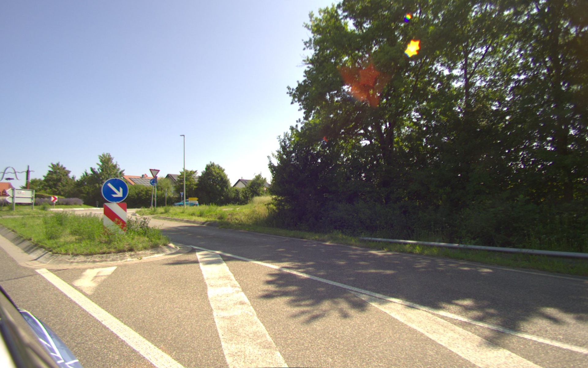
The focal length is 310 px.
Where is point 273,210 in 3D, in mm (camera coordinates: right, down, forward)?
(-1060, 1721, 19730)

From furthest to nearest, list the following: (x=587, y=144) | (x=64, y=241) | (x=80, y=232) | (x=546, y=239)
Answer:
1. (x=587, y=144)
2. (x=546, y=239)
3. (x=80, y=232)
4. (x=64, y=241)

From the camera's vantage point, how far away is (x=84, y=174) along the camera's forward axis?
202 feet

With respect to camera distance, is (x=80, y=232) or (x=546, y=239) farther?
(x=546, y=239)

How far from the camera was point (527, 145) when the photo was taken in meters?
12.0

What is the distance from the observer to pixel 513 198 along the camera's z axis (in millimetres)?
9976

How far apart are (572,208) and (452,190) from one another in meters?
3.83

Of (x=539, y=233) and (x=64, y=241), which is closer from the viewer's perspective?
(x=64, y=241)

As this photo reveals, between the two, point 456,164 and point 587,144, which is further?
point 456,164

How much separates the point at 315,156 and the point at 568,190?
37.0ft

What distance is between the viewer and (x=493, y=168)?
12.0 metres

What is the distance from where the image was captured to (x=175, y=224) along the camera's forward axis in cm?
1509

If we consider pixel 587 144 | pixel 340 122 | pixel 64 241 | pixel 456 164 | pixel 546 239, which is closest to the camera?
pixel 64 241

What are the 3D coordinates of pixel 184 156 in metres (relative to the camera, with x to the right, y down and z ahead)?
(-11.77, -2.87, 34.18)

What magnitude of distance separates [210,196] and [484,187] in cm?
5559

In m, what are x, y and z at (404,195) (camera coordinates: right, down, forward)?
(5.38, 0.57, 14.30)

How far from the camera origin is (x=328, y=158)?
58.9 feet

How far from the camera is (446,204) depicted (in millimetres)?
13258

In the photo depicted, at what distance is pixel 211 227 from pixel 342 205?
20.0 ft

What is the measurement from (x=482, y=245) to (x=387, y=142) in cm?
710

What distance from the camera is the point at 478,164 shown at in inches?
494

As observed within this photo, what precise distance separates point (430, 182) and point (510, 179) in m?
3.35

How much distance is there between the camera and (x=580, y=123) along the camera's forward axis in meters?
9.96
